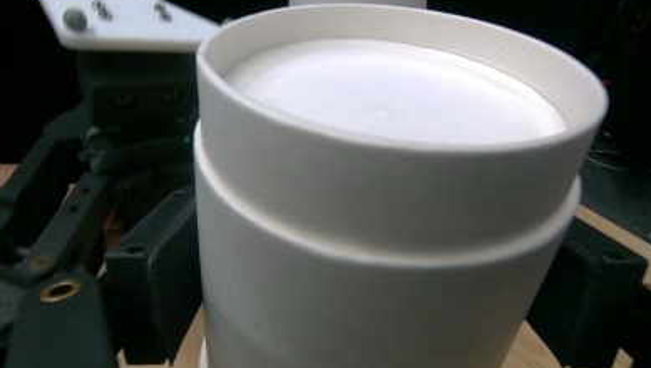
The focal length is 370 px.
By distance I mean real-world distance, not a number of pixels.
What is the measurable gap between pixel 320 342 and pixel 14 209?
0.133 metres

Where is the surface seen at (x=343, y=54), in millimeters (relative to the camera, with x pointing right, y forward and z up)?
(4, 81, 29)

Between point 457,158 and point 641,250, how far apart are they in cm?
56.5

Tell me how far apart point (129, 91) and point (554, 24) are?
1.538 meters

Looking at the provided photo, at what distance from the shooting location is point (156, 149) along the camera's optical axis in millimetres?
167

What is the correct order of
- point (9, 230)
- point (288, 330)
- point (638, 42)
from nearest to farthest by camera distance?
point (288, 330)
point (9, 230)
point (638, 42)

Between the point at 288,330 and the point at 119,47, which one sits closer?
the point at 288,330

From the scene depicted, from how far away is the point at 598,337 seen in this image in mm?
68

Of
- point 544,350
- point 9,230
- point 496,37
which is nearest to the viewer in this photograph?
point 496,37

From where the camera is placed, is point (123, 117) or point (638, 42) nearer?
point (123, 117)

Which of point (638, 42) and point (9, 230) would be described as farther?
point (638, 42)

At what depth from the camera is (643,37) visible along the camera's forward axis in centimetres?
160.1

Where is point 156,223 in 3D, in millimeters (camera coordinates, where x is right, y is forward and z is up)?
(-33, 70, -8)

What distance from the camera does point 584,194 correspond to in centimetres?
163.4

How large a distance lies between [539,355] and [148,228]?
14.98 inches

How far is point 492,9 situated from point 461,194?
5.444 feet

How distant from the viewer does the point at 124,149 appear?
0.159 metres

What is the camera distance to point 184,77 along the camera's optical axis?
0.165m

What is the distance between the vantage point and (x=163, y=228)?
6.9 cm

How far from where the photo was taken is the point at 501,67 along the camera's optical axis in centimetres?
7.9

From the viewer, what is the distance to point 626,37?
1.643m

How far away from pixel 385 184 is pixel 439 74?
0.045 m

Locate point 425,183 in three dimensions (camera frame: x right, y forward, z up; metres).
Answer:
(0.012, 0.042, 0.000)
